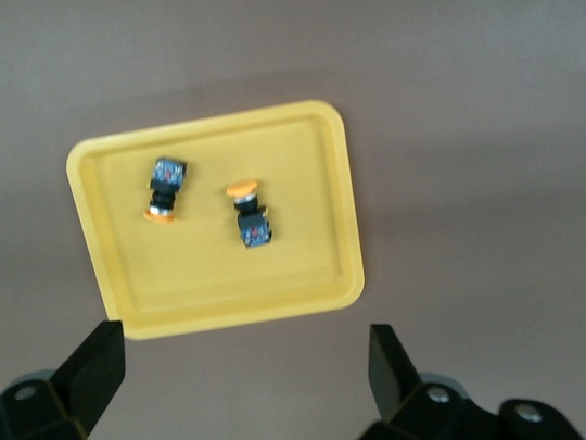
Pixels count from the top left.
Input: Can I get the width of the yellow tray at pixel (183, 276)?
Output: Width-wise, the yellow tray at pixel (183, 276) comes in at 33.1 centimetres.
